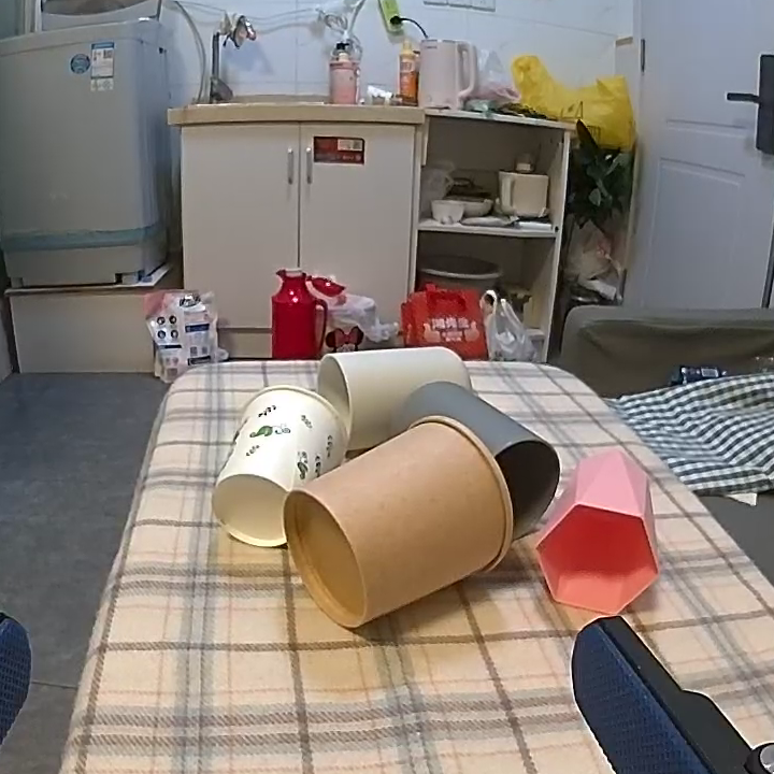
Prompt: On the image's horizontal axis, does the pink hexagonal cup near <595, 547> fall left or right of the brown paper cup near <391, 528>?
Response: right

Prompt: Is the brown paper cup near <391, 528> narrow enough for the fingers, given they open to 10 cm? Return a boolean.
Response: true

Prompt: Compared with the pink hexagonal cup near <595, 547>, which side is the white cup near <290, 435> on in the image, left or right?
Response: left

